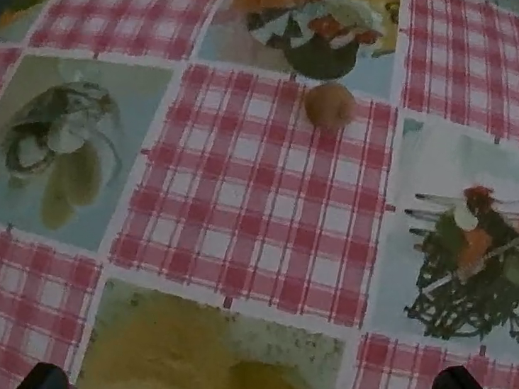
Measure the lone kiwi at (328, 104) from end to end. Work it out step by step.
Actual size: about 2.4 cm
Opposite edges: (319, 85), (341, 129)
Size in pixels = sqrt((341 - 319)^2 + (129 - 85)^2) = 49 px
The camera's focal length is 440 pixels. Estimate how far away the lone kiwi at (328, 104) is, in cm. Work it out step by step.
Distance = focal length * actual size / size in pixels = 440 * 2.4 / 49 = 21.6 cm
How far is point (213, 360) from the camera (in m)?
0.18
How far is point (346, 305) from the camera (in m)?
0.19
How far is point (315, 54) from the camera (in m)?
0.24
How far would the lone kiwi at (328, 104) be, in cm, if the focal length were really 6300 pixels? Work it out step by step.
Distance = focal length * actual size / size in pixels = 6300 * 2.4 / 49 = 308.6 cm
